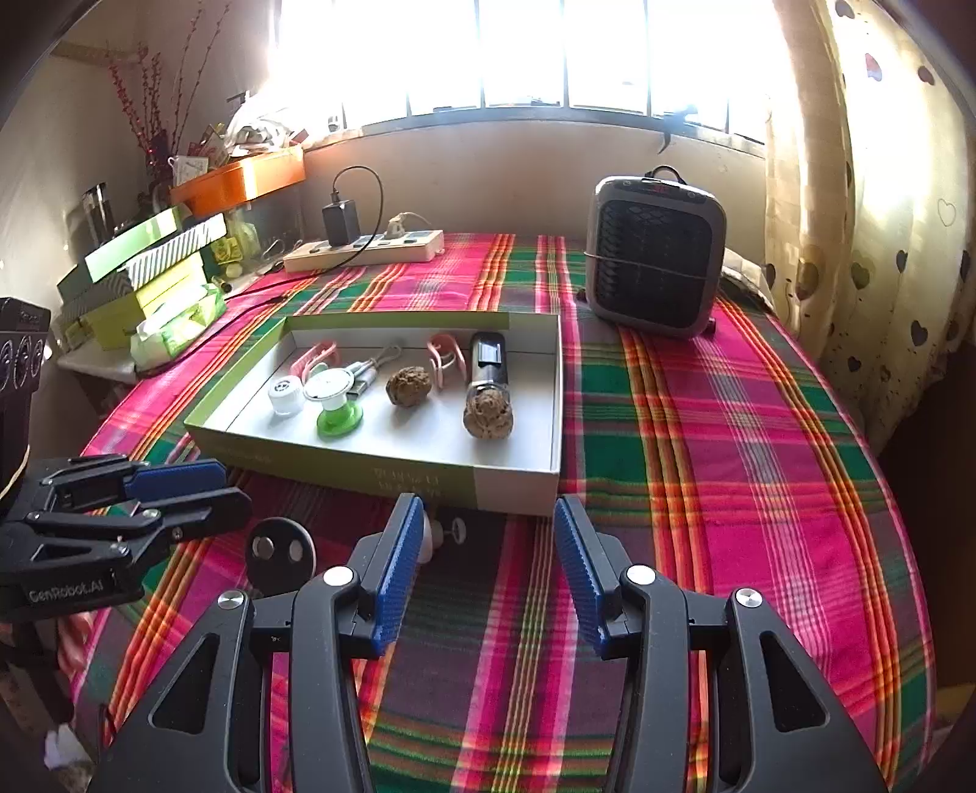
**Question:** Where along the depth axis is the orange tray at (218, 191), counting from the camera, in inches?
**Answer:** roughly 17.5 inches

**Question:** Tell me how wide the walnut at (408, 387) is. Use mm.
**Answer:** roughly 30 millimeters

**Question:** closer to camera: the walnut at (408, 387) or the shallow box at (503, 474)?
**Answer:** the shallow box

